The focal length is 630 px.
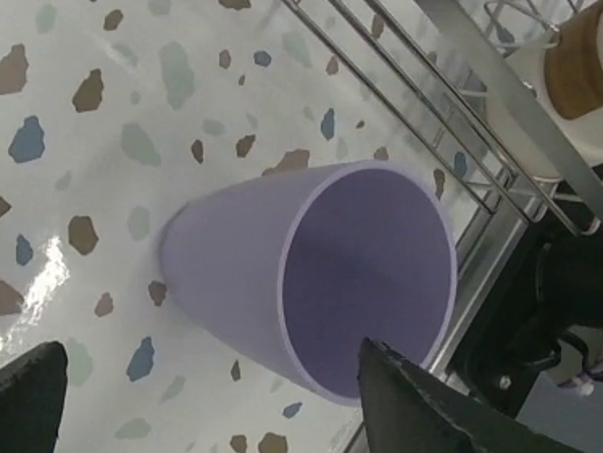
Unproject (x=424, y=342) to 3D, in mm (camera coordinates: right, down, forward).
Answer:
(42, 40, 221)

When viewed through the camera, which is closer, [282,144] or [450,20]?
[450,20]

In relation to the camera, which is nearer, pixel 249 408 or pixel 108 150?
pixel 108 150

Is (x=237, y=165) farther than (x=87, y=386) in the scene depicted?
Yes

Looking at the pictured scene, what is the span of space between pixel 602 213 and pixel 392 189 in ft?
0.40

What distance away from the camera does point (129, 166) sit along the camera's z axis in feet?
0.85

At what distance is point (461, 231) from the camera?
391 mm

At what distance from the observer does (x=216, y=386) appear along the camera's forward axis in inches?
11.44

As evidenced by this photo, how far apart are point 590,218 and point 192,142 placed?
0.29 m

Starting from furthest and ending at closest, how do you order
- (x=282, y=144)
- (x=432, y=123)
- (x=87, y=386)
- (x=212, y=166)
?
(x=432, y=123)
(x=282, y=144)
(x=212, y=166)
(x=87, y=386)

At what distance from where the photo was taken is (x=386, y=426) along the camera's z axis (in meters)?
0.12

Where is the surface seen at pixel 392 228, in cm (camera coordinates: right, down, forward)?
(3.3, 0.1, 23.4)

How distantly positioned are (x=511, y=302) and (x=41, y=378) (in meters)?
0.34

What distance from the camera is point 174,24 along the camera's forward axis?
0.27 meters

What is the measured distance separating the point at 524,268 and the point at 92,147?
0.934 feet

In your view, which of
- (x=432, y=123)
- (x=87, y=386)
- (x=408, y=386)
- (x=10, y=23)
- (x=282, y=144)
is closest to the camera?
(x=408, y=386)

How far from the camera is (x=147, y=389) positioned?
269mm

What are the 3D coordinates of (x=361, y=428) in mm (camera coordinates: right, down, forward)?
(33, 111, 348)

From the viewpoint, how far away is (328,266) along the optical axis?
0.26 meters

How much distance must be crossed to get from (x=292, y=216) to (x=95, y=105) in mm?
114

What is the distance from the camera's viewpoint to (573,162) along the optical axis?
0.26 meters

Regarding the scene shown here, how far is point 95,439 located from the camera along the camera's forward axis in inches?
10.06

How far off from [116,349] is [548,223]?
0.30m
